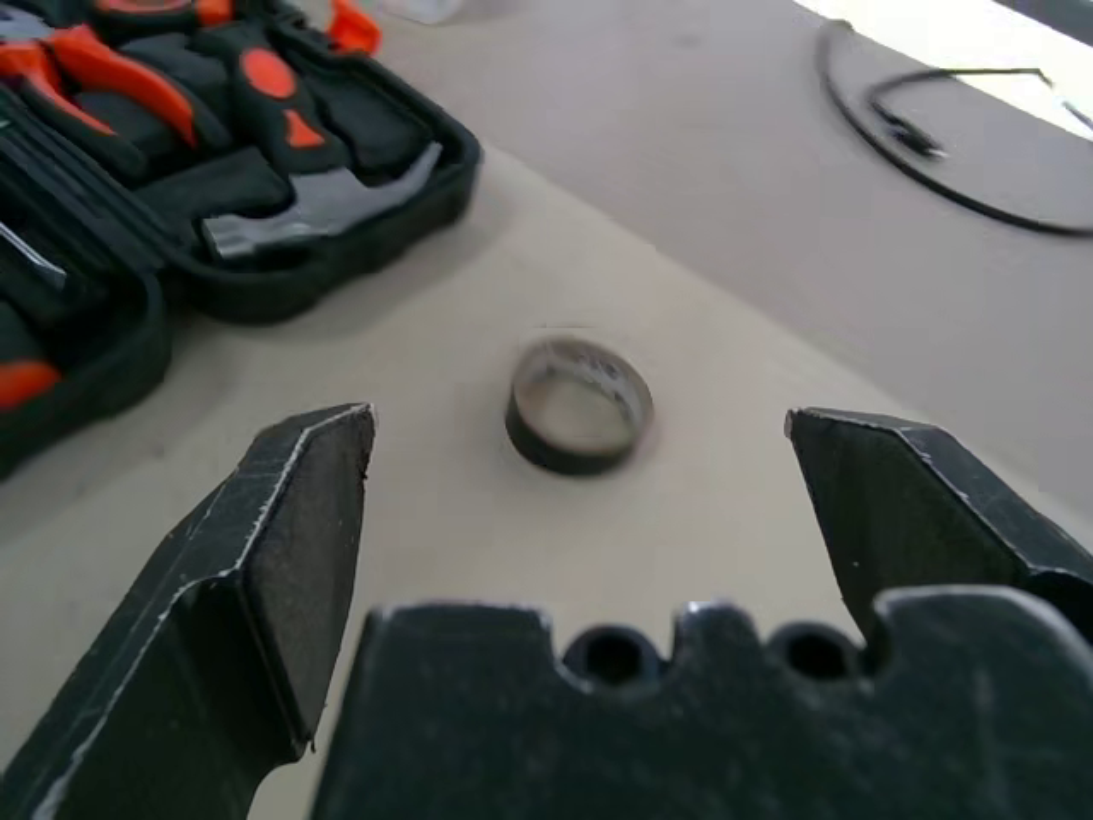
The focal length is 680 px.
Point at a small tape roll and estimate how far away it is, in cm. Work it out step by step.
Location: (578, 417)
Edge pixels: (513, 387), (646, 431)
Size in the image = sqrt((646 - 513)**2 + (431 - 387)**2) = 140 px
Actual size ~ 4.8 cm
Depth = focal length * actual size / size in the image = 680 * 4.8 / 140 = 23.3 cm
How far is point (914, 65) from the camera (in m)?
0.512
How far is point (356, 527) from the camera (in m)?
0.093
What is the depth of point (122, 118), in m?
0.273
